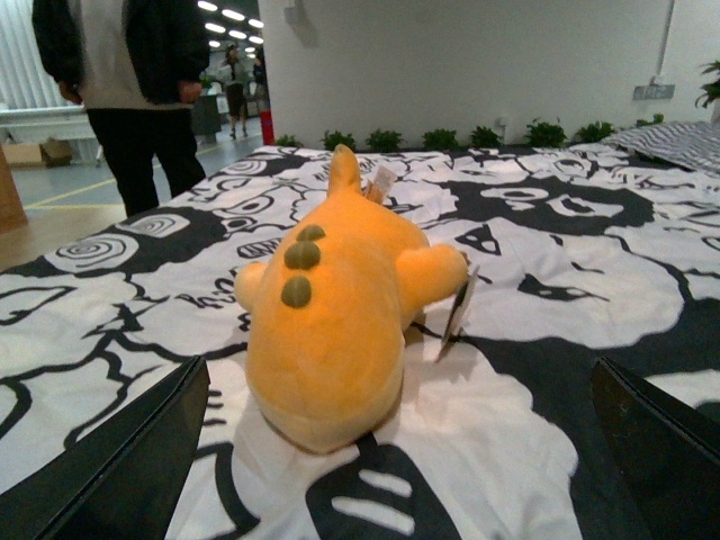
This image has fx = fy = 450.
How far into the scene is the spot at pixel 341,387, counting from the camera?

Around 9.6 inches.

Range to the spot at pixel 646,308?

It's 16.4 inches away.

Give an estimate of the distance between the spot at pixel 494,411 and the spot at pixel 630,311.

I'd say 8.5 inches.

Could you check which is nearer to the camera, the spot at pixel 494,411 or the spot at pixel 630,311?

That's the spot at pixel 494,411.

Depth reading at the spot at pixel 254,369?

It's about 10.4 inches away.

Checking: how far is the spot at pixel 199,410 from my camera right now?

The depth is 3.8 inches.

